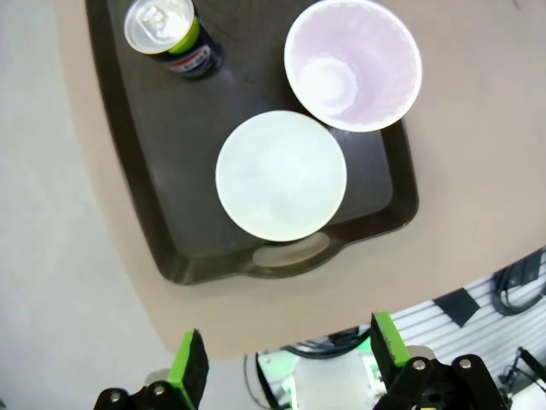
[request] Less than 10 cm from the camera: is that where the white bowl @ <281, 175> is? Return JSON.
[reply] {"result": false}
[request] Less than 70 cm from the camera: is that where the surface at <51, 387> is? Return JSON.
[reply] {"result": false}
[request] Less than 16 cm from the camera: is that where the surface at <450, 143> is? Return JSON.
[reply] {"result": false}
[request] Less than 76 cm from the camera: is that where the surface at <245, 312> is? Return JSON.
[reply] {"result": true}
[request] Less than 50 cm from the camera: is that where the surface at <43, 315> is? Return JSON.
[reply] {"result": false}
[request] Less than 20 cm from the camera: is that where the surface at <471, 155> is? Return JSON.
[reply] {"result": false}
